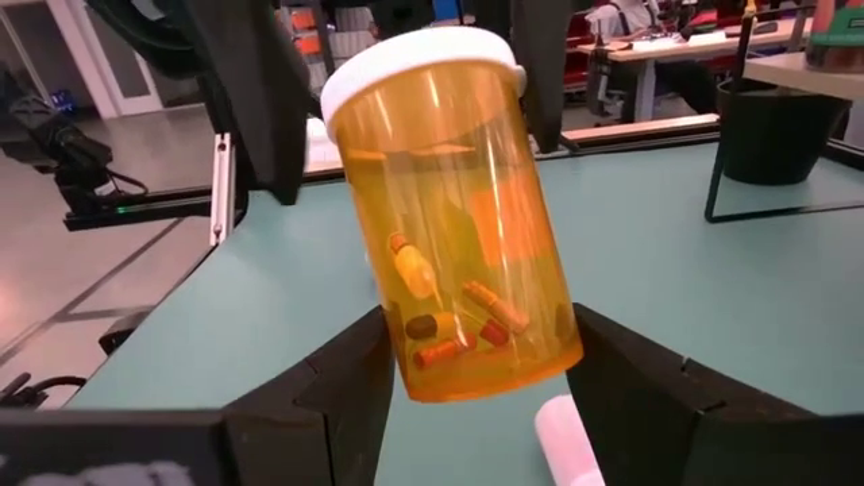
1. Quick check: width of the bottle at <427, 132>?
about 3.8 cm
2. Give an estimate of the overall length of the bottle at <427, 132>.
about 6.8 cm
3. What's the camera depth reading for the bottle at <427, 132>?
about 8.2 cm
